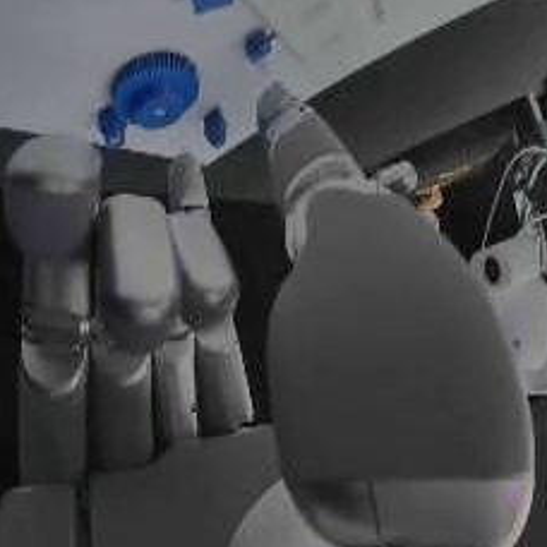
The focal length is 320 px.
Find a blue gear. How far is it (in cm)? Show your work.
Position in the image: (152, 89)
Endpoints: (154, 53), (154, 128)
Apparent size = 128 - 53 = 75 px
True size ~ 4.6 cm
Depth = focal length * true size / apparent size = 320 * 4.6 / 75 = 19.6 cm
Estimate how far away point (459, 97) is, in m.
0.438
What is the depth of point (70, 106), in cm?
19.9
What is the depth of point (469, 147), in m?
1.282
